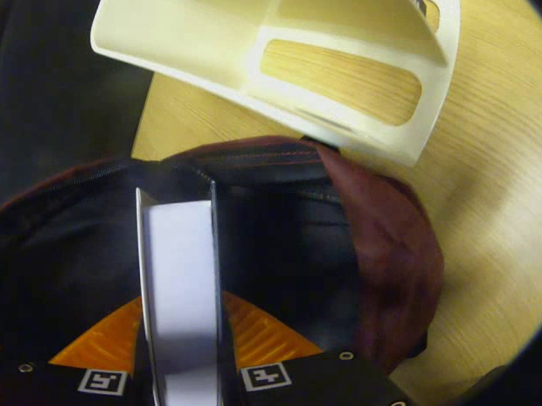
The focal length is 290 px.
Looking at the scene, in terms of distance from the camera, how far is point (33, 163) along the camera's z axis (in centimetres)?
36.5

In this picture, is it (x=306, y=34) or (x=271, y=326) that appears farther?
(x=306, y=34)

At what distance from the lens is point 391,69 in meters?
0.20

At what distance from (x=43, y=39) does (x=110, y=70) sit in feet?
0.47

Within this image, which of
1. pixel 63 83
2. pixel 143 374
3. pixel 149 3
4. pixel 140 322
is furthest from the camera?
pixel 63 83

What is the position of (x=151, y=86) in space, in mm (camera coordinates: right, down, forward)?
(-228, -271, 484)

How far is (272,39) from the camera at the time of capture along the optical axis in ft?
0.85

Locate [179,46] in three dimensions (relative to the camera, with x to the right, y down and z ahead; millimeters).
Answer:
(-75, -169, 217)

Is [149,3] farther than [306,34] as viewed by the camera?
No

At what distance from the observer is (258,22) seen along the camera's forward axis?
25.4 centimetres

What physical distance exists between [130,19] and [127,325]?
26.3 cm

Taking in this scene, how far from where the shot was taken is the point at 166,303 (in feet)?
0.34

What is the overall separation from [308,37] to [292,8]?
4.6 cm

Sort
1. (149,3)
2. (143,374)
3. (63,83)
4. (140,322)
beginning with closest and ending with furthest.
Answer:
1. (143,374)
2. (140,322)
3. (149,3)
4. (63,83)

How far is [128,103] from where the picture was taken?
456 millimetres

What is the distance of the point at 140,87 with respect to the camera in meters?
0.46

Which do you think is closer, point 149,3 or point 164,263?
point 164,263

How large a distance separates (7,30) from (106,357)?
46.9cm

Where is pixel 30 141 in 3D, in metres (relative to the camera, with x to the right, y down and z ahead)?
(-0.401, -0.118, 0.336)

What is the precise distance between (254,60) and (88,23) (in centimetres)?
29.3

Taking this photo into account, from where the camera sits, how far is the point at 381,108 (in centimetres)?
21.4

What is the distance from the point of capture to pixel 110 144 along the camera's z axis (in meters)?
0.49

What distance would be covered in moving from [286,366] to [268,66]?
11.60 inches
